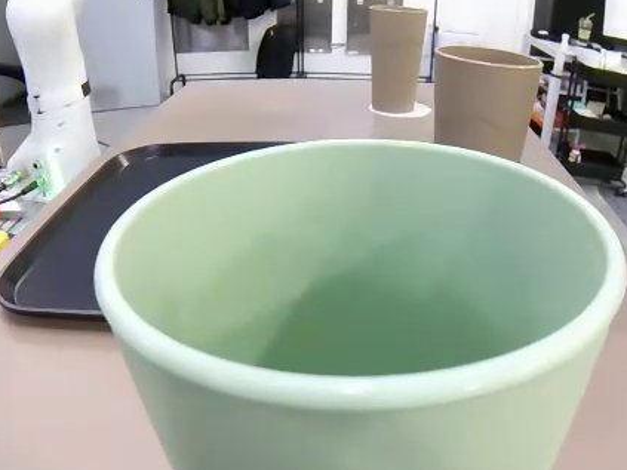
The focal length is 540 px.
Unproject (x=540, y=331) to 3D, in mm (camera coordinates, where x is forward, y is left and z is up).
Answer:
(97, -44, -18)

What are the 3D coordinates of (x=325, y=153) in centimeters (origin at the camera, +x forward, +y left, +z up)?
(11.9, -0.3, 1.8)

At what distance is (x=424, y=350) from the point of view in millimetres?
129

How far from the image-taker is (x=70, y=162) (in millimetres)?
858

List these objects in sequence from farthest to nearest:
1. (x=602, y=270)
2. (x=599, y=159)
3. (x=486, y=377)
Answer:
(x=599, y=159), (x=602, y=270), (x=486, y=377)

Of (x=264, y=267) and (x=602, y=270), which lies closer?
(x=602, y=270)

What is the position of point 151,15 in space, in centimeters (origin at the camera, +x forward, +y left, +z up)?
(375.3, 124.3, 169.4)

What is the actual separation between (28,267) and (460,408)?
455 millimetres

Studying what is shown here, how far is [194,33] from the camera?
12.989ft

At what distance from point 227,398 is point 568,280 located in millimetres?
65

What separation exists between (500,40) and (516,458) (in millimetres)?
4275

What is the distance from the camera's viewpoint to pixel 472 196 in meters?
0.111

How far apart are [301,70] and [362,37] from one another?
529 mm

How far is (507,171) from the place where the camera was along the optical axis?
0.103m

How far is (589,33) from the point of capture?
303.6cm

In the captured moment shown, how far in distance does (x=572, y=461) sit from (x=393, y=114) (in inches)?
24.49

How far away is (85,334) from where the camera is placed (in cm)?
34.5

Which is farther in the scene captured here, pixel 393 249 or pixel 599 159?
pixel 599 159

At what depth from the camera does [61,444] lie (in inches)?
10.27

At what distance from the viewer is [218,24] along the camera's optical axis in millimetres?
3756

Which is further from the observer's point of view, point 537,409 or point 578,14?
point 578,14

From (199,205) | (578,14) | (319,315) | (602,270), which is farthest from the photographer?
(578,14)

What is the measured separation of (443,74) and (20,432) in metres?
0.379
